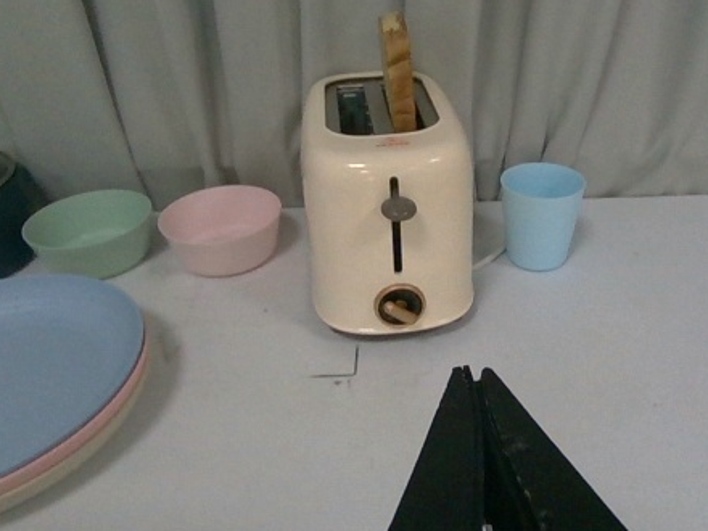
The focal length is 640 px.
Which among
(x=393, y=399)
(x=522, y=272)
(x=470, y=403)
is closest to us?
(x=470, y=403)

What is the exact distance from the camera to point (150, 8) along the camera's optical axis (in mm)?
587

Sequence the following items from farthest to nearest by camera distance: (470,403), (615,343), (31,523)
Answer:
1. (615,343)
2. (31,523)
3. (470,403)

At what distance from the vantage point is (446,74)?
59.5 centimetres

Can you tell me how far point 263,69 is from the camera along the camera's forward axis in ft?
1.976

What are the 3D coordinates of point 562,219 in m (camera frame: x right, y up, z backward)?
(0.185, 0.041, -0.557)

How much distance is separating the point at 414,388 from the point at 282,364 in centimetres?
10.6

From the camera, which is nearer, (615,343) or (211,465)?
(211,465)

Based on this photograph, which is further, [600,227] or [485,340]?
[600,227]

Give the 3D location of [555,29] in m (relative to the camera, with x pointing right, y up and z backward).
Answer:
(0.187, 0.219, -0.573)

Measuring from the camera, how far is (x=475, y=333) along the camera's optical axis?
0.526 metres

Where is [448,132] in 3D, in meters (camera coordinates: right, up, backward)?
(0.070, 0.098, -0.468)

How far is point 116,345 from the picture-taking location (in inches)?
20.01

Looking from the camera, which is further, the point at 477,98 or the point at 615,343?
the point at 477,98

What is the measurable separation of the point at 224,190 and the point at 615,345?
413 millimetres

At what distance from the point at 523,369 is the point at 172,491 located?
262 mm

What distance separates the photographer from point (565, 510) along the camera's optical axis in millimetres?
68

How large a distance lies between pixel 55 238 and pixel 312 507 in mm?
417

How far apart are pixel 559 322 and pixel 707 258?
0.619 feet

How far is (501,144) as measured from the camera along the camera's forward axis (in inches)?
25.81

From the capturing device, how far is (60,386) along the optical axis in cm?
49.2

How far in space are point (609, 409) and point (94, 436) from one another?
34.7 centimetres

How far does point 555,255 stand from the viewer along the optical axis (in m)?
0.586
